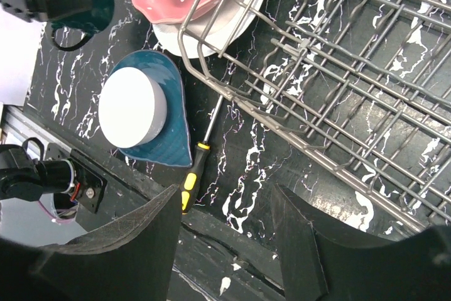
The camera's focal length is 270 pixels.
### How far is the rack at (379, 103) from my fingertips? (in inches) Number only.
8.4

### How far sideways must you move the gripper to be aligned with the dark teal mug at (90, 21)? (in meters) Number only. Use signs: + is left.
0.183

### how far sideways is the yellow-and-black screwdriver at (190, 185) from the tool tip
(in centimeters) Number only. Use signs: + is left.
5.1

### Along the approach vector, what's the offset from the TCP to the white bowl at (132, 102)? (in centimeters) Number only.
21.2

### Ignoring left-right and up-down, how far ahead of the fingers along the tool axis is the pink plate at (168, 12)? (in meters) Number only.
0.289

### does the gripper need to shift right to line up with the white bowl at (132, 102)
no

